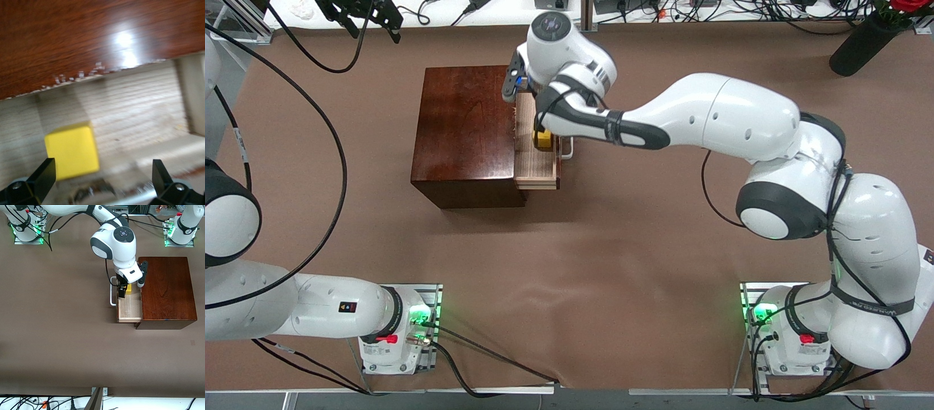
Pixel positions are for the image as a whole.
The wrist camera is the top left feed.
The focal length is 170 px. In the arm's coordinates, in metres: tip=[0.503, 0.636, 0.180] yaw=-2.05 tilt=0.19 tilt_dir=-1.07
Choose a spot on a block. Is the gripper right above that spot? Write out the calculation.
Block: at (71, 150)
Where the gripper would land: (103, 148)
Gap right in the picture ~ -0.033 m
Gap up in the picture ~ 0.013 m
Picture right, in the arm's axes = (cos(yaw), sin(yaw)) = (cos(-2.05), sin(-2.05)) = (-0.461, -0.887)
Picture up, in the arm's axes = (-sin(yaw), cos(yaw)) = (0.887, -0.461)
Move = gap right * picture right + gap up * picture up = -0.033 * (-0.461, -0.887) + 0.013 * (0.887, -0.461) = (0.027, 0.023) m
Target = tip + move = (0.503, 0.636) + (0.027, 0.023) = (0.530, 0.659) m
Distance to move = sqrt(0.027**2 + 0.023**2) = 0.035 m
Lined up (within 0.02 m)? 0.035 >= 0.02, so no
